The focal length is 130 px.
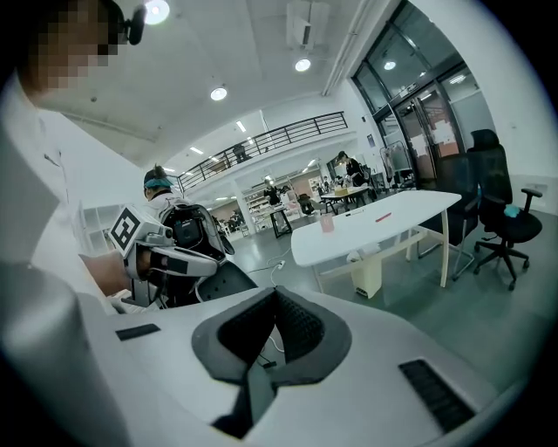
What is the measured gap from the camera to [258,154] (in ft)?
16.432

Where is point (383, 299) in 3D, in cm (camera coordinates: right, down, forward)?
(91.2, 66.7, 85.1)

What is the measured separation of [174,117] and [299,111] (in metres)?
5.037

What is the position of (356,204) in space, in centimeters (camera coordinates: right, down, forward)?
(154.9, -31.7, 233.7)

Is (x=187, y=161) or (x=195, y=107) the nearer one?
(x=195, y=107)

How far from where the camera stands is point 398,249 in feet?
2.558

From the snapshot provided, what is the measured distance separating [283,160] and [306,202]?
73.41 inches

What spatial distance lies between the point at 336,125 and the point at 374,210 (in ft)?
18.168

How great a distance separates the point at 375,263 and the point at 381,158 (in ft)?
15.241

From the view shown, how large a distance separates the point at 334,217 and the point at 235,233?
4.990 metres

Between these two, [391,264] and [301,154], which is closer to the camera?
[391,264]

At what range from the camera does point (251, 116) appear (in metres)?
4.833

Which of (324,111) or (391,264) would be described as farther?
(324,111)

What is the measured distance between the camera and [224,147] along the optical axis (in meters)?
5.765

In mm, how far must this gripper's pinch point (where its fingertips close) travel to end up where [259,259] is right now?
2760

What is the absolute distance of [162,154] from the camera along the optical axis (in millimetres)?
4676

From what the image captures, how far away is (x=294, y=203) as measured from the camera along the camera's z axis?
18.002ft

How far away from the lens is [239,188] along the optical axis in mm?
5045

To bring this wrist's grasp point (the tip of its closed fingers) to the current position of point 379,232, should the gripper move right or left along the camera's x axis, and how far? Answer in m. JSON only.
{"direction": "right", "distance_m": 0.507}

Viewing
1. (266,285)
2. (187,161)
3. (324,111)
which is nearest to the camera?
(266,285)

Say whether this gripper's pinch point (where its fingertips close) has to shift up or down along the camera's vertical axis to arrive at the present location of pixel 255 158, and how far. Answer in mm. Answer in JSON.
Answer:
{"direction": "up", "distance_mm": 2415}

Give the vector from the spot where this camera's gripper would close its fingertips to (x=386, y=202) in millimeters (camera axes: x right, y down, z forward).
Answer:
(898, -199, 778)

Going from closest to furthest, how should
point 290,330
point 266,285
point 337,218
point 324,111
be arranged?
point 290,330, point 337,218, point 266,285, point 324,111

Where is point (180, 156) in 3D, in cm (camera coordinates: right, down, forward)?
(-471.6, -317.3, 531.4)

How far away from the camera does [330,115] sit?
173.65 inches

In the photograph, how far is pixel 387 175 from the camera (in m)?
3.591

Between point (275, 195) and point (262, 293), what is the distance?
405.0 cm
